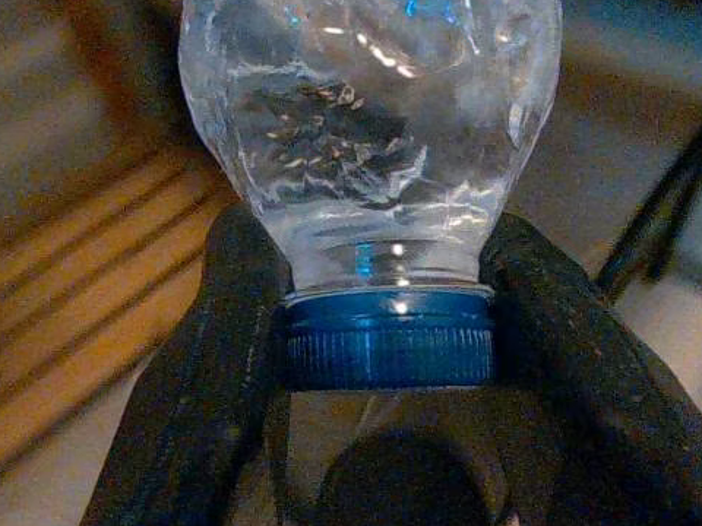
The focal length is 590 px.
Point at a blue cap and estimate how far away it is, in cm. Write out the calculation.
Location: (389, 339)
Edges: (388, 288), (390, 387)
Size in the image = √((390 - 388)² + (387 - 288)²) = 99 px
Physical size ≈ 1.1 cm
Depth = focal length · physical size / size in the image = 590 · 1.1 / 99 = 6.6 cm
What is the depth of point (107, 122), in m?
0.858
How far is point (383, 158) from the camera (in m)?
0.080
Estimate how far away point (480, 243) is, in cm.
8.1
